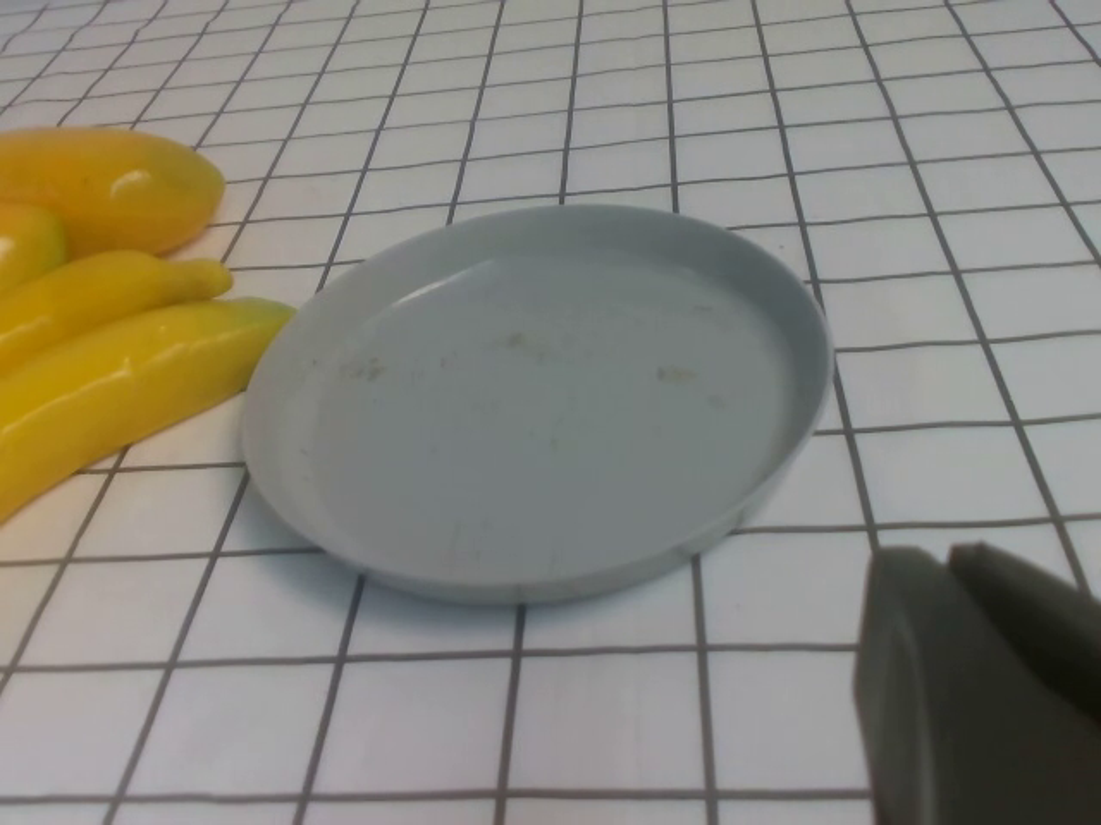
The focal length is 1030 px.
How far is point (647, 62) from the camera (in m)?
0.52
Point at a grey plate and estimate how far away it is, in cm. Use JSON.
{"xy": [534, 404], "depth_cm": 33.9}
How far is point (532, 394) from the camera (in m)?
0.34
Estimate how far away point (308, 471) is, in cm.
32.7
